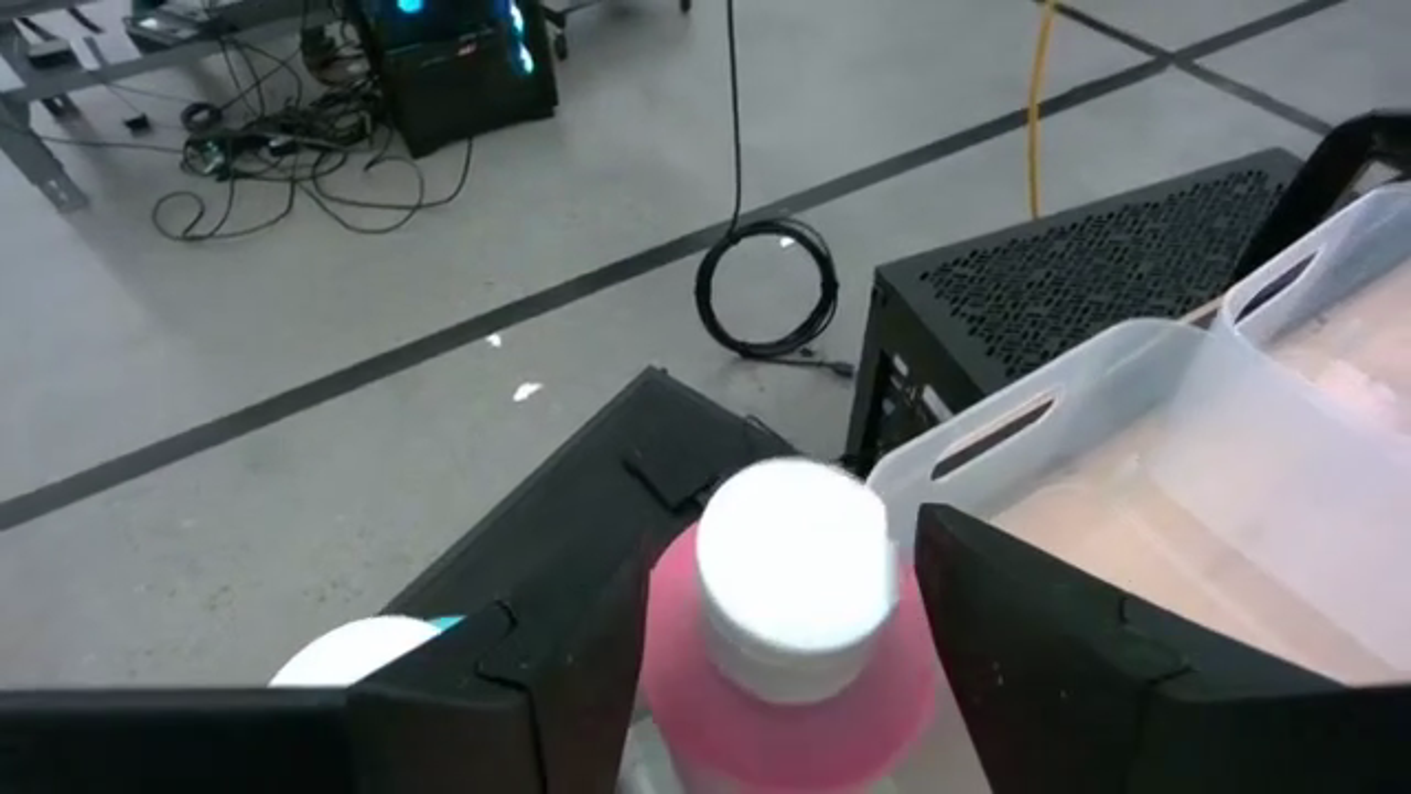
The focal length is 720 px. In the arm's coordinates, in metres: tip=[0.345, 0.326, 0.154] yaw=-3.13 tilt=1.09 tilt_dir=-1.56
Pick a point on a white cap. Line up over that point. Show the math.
White cap: pixel (796, 552)
Spot straight below the gripper: (777, 528)
Offset right in the picture ~ 0.001 m
Offset up in the picture ~ -0.013 m
Picture right, in the arm's axes = (cos(yaw), sin(yaw)) = (cos(-3.13), sin(-3.13)) = (-1.000, -0.012)
Picture up, in the arm's axes = (-sin(yaw), cos(yaw)) = (0.012, -1.000)
Move = offset right * picture right + offset up * picture up = 0.001 * (-1.000, -0.012) + (-0.013) * (0.012, -1.000) = (-0.001, 0.013) m
Target = tip + move = (0.345, 0.326) + (-0.001, 0.013) = (0.344, 0.339) m
Length of the move = sqrt((-0.001)**2 + 0.013**2) = 0.013 m
Lined up before moving (within 0.02 m)? 0.013 < 0.02, so yes
